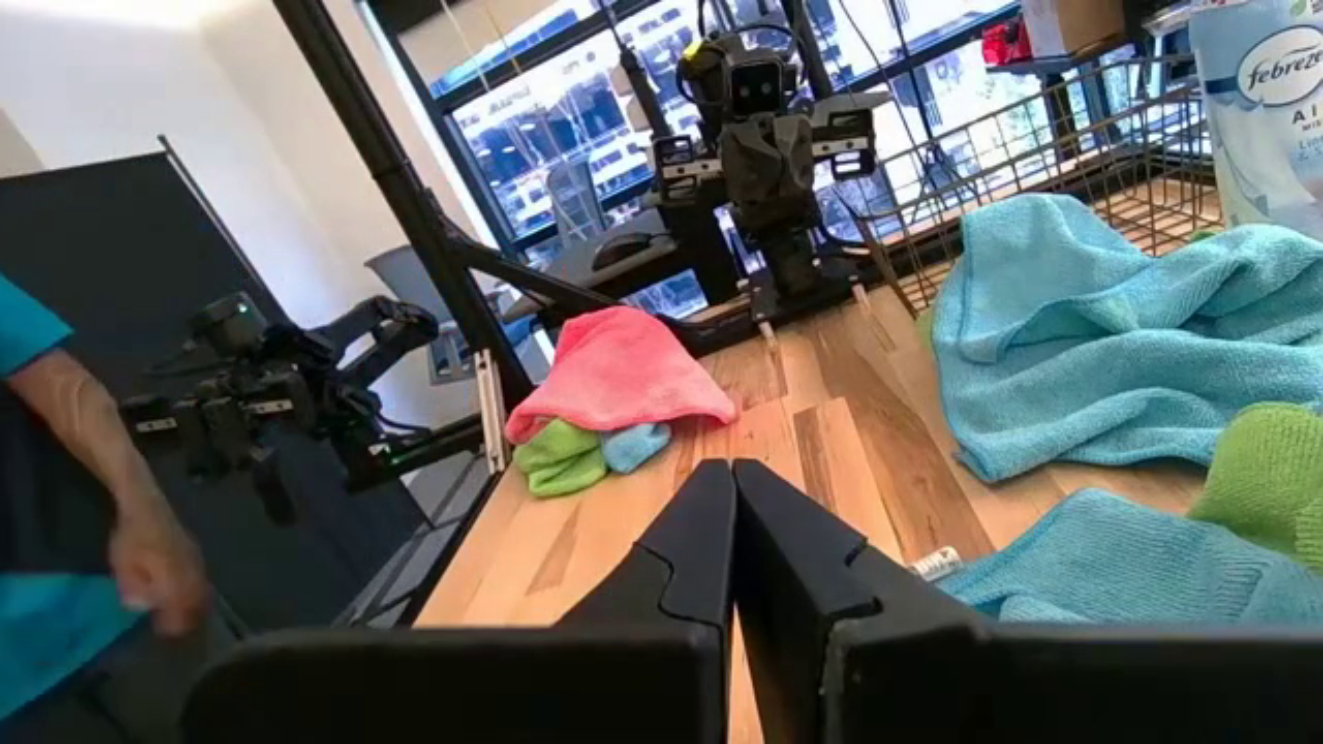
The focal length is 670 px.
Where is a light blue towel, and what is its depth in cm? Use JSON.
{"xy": [635, 443], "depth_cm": 58.0}
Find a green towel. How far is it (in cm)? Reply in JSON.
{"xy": [563, 461], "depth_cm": 62.2}
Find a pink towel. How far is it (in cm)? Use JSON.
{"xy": [627, 381], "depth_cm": 63.0}
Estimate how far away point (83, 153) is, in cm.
223.7
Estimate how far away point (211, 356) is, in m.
0.814
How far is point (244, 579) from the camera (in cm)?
216.2
